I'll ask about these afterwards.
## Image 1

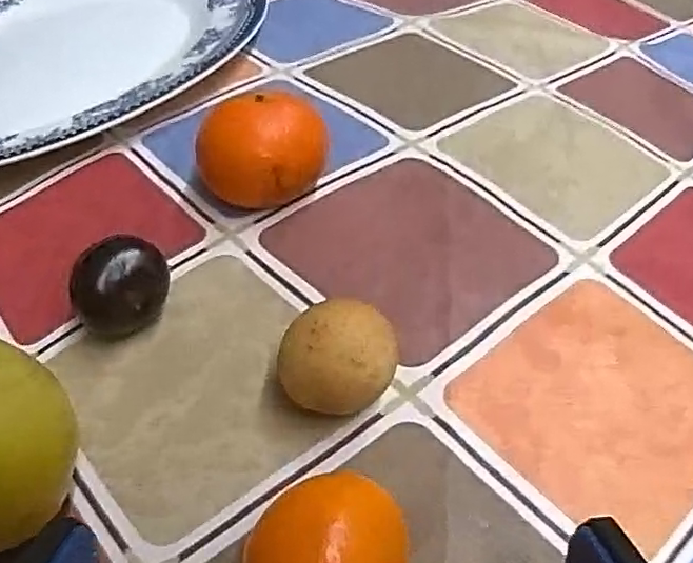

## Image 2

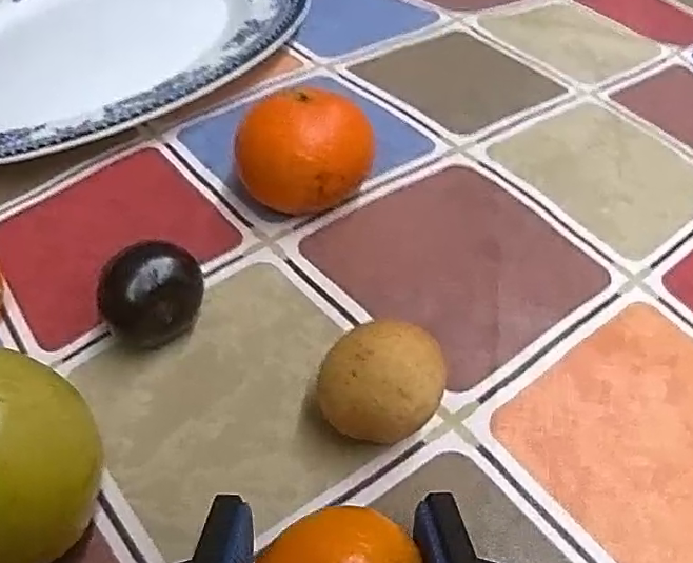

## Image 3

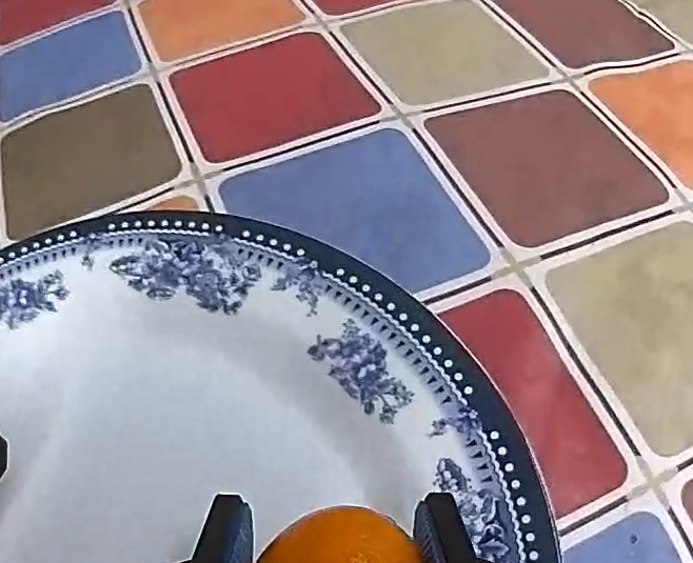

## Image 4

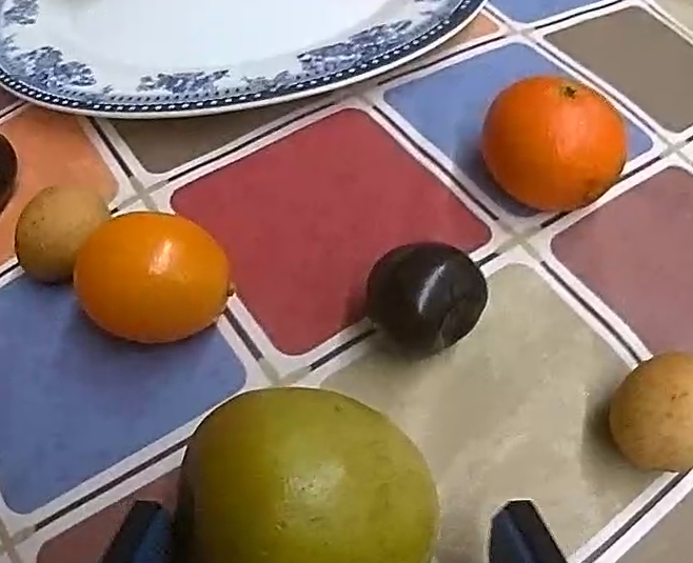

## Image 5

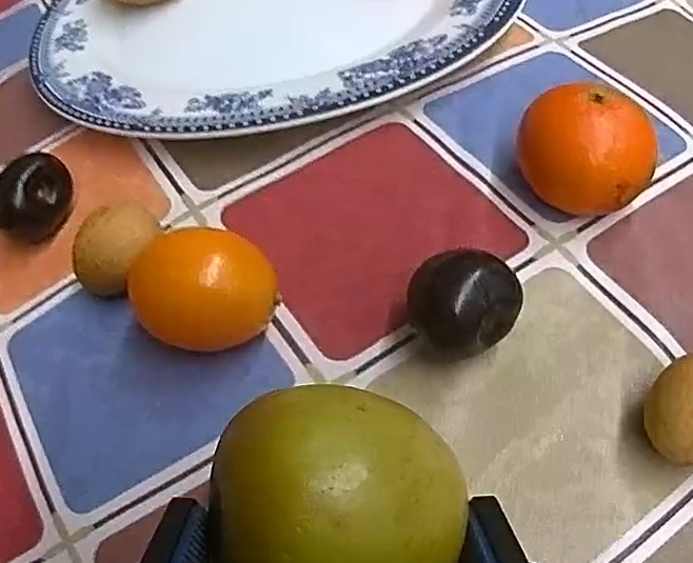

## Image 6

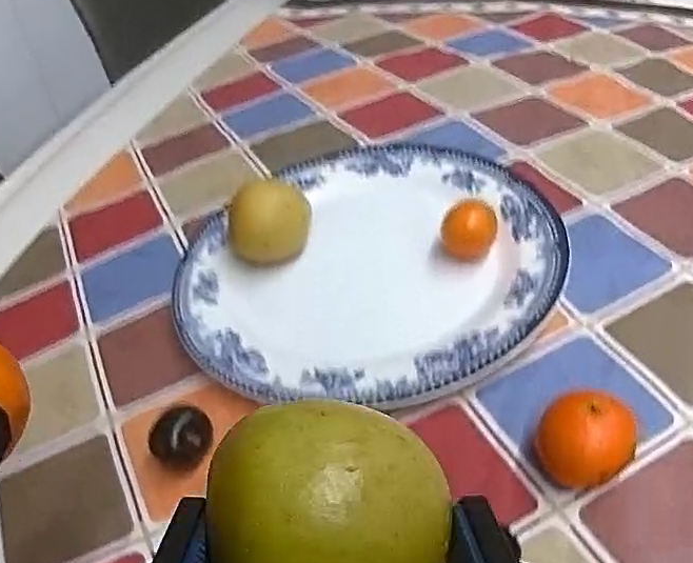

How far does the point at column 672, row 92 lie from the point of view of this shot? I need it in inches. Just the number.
18.8
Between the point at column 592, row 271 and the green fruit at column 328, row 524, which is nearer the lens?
green fruit at column 328, row 524
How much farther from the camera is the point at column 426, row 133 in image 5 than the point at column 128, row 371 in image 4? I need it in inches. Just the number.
2.1
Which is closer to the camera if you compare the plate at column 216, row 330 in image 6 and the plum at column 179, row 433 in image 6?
plum
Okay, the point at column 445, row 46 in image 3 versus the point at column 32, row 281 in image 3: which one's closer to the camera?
point at column 32, row 281 in image 3
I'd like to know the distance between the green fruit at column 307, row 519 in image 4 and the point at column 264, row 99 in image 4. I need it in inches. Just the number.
5.2
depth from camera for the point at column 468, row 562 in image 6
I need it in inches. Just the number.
3.7
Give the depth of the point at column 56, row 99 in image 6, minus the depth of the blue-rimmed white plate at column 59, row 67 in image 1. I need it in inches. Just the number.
35.7
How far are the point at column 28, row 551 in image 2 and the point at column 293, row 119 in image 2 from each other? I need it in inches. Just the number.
5.1
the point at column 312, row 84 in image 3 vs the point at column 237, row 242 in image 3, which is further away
point at column 312, row 84 in image 3
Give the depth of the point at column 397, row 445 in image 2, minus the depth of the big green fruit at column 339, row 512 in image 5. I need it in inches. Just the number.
2.0
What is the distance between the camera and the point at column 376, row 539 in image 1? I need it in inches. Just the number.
4.3
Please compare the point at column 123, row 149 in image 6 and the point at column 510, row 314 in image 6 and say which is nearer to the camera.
point at column 510, row 314 in image 6
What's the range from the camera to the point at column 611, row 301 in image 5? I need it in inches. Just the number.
6.5
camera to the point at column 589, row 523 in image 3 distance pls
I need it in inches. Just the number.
5.8
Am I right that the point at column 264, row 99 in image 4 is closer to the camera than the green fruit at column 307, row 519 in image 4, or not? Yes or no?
no
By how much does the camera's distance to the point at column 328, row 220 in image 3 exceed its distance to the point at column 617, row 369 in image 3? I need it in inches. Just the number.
1.3
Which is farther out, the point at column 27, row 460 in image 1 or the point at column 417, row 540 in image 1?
point at column 417, row 540 in image 1
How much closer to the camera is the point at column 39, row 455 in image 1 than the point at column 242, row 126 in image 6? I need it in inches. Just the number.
16.6
